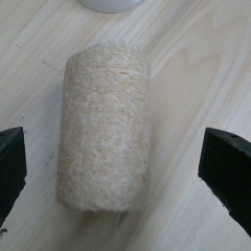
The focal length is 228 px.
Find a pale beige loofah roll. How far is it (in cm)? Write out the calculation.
Pixel: (105, 128)
Endpoints: (99, 211), (112, 42)
Apparent span = sqrt((112 - 99)^2 + (211 - 42)^2) = 169 px
Physical span ≈ 7.9 cm
Distance from the camera = focal length * physical span / apparent span = 228 * 7.9 / 169 = 10.7 cm
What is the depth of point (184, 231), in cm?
13.2
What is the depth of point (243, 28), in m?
0.167
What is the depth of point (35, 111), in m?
0.156
